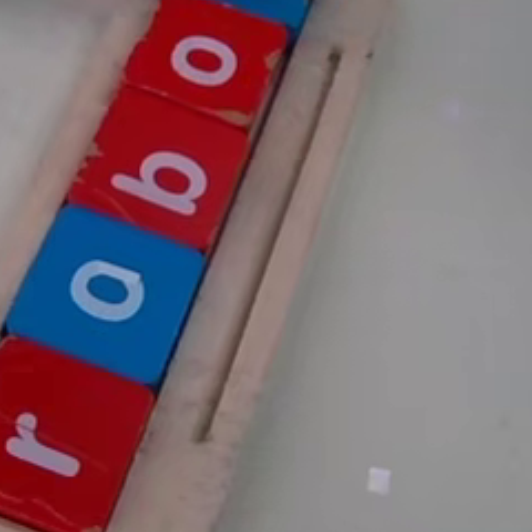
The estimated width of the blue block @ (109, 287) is 3.1 cm.
